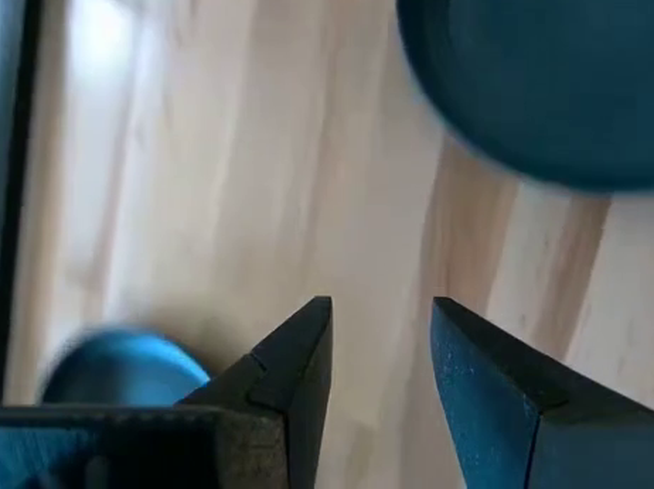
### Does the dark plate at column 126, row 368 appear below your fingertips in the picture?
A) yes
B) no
A)

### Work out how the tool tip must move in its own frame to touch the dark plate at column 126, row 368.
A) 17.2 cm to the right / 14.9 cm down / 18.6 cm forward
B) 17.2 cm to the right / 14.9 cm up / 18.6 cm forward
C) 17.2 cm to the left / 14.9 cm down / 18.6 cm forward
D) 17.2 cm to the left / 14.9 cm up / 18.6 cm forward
C)

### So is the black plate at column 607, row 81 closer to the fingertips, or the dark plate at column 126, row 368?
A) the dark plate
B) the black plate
B)

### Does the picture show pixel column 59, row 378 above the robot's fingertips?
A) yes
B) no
B)

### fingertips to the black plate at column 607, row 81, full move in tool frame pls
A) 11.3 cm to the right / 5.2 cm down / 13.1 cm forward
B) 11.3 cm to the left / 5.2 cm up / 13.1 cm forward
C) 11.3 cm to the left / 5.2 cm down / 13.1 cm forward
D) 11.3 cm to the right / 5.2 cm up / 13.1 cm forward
D)

